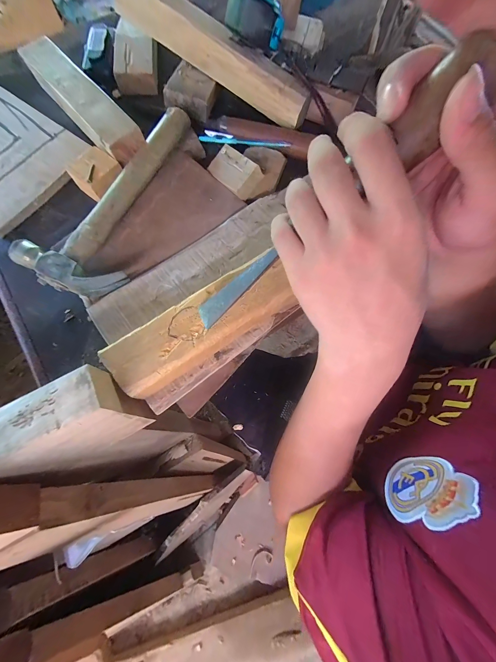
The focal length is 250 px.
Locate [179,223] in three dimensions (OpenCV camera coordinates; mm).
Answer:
(-89, -139, 329)

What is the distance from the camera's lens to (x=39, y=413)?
181 millimetres

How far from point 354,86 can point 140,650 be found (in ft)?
4.583

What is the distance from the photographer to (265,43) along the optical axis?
33.2 cm

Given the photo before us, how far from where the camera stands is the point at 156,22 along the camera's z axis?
0.346 meters

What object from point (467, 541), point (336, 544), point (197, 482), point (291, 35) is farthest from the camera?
point (197, 482)

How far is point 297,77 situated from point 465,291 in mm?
370

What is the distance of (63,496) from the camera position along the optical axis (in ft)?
0.773

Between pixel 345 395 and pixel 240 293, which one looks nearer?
pixel 345 395

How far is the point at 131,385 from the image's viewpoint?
217mm

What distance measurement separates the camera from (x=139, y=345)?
8.96 inches

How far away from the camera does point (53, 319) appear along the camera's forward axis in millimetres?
306

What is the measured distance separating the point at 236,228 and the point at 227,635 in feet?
3.514

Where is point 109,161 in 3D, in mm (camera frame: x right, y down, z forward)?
(-177, -215, 324)

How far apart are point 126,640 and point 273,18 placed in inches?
54.78

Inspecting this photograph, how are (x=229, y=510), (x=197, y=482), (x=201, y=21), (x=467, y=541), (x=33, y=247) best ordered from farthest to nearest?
(x=229, y=510) > (x=197, y=482) > (x=201, y=21) > (x=33, y=247) > (x=467, y=541)

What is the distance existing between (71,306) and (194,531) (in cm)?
83.4

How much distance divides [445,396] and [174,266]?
32.4 centimetres

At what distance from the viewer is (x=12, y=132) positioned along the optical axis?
36.5 cm

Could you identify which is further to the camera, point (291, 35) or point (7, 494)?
point (291, 35)

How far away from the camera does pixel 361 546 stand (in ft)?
0.612

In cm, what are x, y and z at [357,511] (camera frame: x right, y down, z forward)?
(8.9, 14.8, 20.9)

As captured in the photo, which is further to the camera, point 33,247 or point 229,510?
point 229,510
